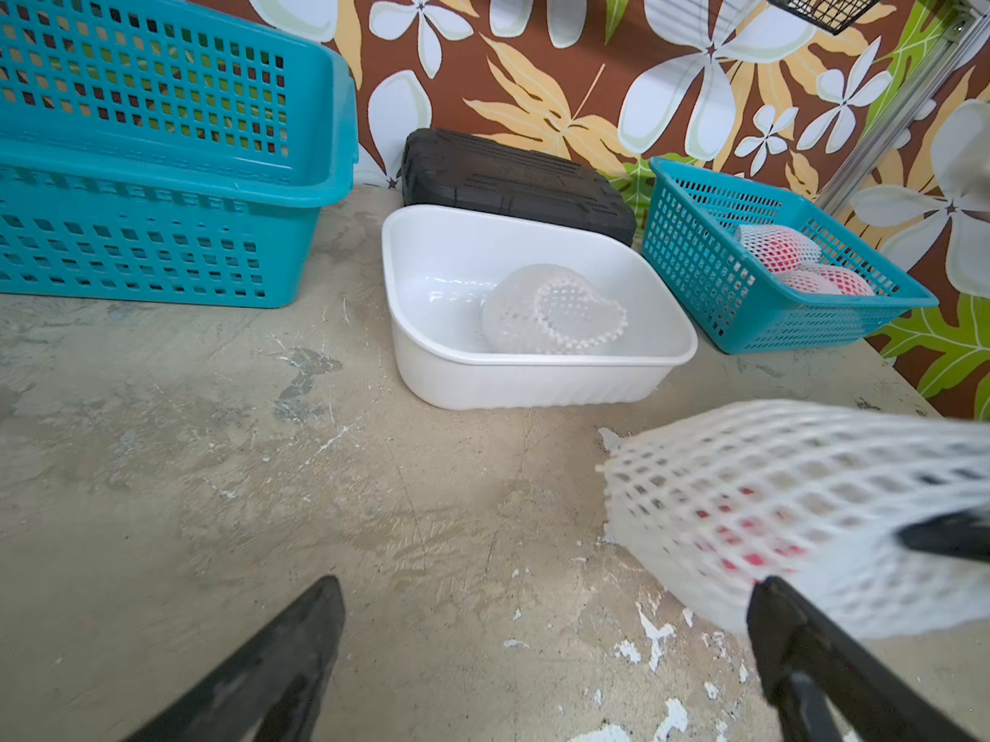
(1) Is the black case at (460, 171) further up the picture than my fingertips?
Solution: yes
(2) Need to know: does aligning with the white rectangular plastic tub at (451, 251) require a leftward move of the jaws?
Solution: yes
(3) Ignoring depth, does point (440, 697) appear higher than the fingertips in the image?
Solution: no
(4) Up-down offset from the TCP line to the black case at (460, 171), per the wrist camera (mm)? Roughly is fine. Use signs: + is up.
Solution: +65
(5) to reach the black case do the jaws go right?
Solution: no
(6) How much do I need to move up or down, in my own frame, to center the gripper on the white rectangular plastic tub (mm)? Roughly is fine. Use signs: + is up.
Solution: +9
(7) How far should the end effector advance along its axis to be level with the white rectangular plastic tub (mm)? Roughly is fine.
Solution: 301
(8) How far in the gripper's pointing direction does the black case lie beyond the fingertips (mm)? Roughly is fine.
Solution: 361
